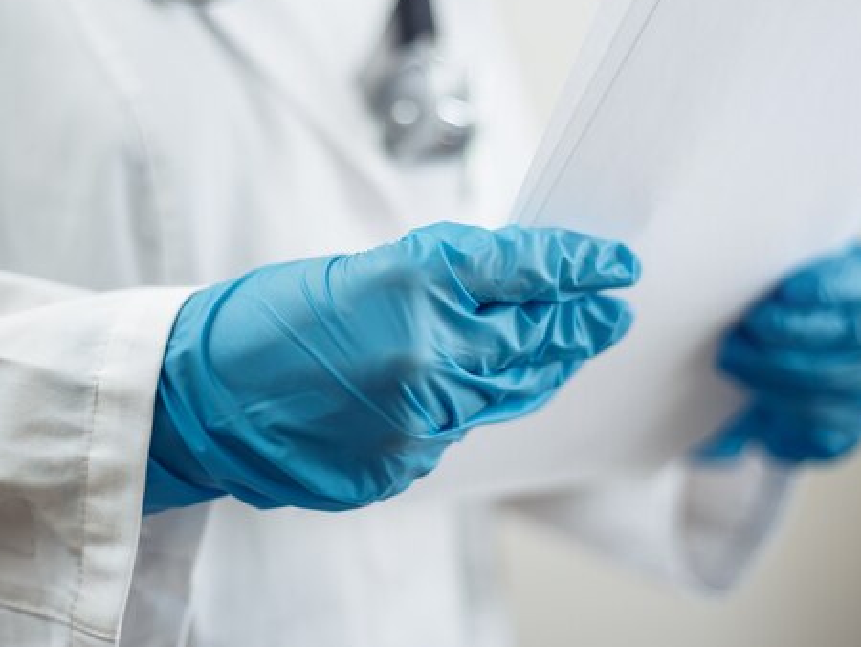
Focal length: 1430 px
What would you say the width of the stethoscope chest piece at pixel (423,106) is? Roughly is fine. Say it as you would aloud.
four centimetres
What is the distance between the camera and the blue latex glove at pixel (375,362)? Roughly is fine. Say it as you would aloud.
forty-five centimetres
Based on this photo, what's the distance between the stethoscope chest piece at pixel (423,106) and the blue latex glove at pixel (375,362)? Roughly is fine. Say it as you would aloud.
twenty centimetres
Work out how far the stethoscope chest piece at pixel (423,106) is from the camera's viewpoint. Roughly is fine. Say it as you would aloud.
sixty-three centimetres
